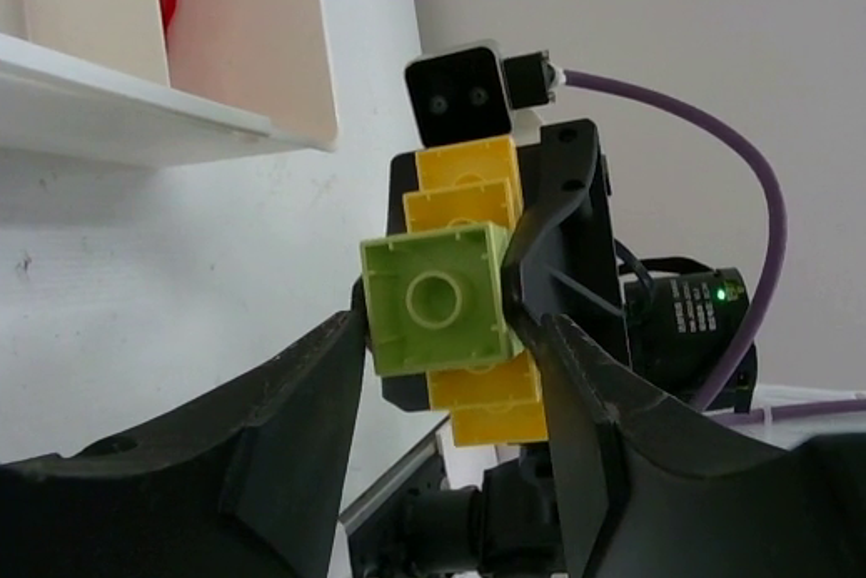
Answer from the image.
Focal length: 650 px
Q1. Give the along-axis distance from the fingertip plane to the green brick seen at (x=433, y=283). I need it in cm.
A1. 1.2 cm

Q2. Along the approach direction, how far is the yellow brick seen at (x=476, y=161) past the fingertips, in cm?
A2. 7.2 cm

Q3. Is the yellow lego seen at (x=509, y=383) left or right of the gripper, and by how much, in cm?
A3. 1.2 cm to the right

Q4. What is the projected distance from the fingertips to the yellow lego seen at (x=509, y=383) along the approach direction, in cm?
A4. 0.5 cm

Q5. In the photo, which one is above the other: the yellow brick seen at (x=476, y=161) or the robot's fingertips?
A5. the yellow brick seen at (x=476, y=161)

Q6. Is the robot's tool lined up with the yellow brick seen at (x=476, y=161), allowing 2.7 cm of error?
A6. yep

